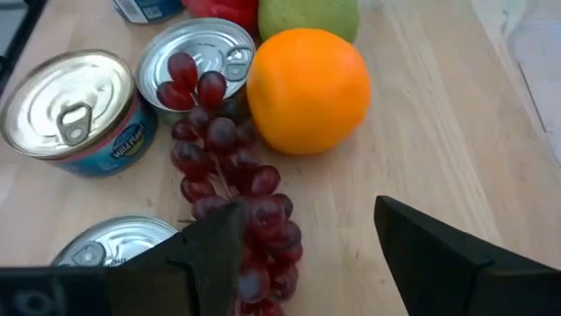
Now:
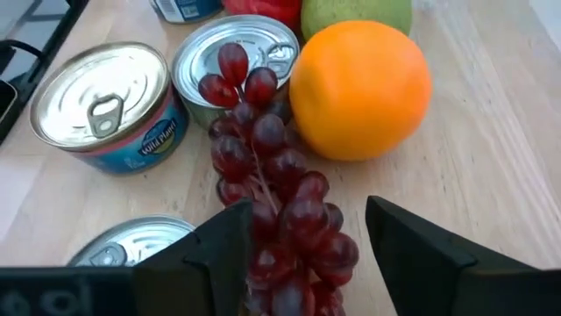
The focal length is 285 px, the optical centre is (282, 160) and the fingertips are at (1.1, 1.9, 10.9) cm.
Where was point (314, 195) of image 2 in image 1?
[267, 188]
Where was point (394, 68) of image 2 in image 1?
[337, 73]
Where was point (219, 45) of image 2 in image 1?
[182, 48]
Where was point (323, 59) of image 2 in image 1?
[272, 65]
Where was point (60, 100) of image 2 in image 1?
[29, 110]
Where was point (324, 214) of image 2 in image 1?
[279, 206]
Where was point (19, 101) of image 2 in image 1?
out of view
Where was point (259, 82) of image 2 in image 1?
[210, 87]
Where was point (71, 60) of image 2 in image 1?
[35, 70]
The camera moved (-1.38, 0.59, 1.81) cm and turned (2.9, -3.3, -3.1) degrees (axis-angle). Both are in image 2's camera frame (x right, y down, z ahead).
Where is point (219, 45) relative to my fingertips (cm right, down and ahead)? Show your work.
In image 1: (182, 48)
Lens distortion: small
Corrected for the turn = (182, 48) rotated by (-2.9, 3.3, 3.1) degrees = (207, 62)
Parallax in y = 62 − 45 = 17 px
Pixels from centre = 62 − 160 = -98 px
Depth = (focal length × move down − pixels from centre × move ahead) ÷ parallax = (285 × 0.59 − (-98) × 1.81) ÷ 17 = (168.15 − (-177.38)) ÷ 17 = 345.53 ÷ 17 = 20.3 cm
Right of the camera = (x − centre x) × depth ÷ focal length = (219 − 282) × 20.3 ÷ 285 = -4.5 cm
Down from the camera = (y − centre y) × depth ÷ focal length = (45 − 160) × 20.3 ÷ 285 = -8.2 cm
From the fingertips = (right, down, depth) − fingertips = (-4.5, -8.2, 20.3) − (1.1, 1.9, 10.9) = (-5.6, -10.1, 9.4) cm
Between the fingers? no
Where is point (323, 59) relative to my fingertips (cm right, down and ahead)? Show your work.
In image 1: (272, 65)
Lens distortion: small
Corrected for the turn = (272, 65) rotated by (-2.9, 3.3, 3.1) degrees = (293, 81)
Parallax in x = 293 − 323 = -30 px
Pixels from centre = 293 − 282 = 11 px
Depth = (focal length × move right − pixels from centre × move ahead) ÷ parallax = (285 × (-1.38) − 11 × 1.81) ÷ (-30) = (-393.3 − 19.91) ÷ (-30) = -413.21 ÷ (-30) = 13.8 cm
Right of the camera = (x − centre x) × depth ÷ focal length = (323 − 282) × 13.8 ÷ 285 = 2.0 cm
Down from the camera = (y − centre y) × depth ÷ focal length = (59 − 160) × 13.8 ÷ 285 = -4.9 cm
From the fingertips = (right, down, depth) − fingertips = (2.0, -4.9, 13.8) − (1.1, 1.9, 10.9) = (0.9, -6.8, 2.9) cm
Between the fingers? no
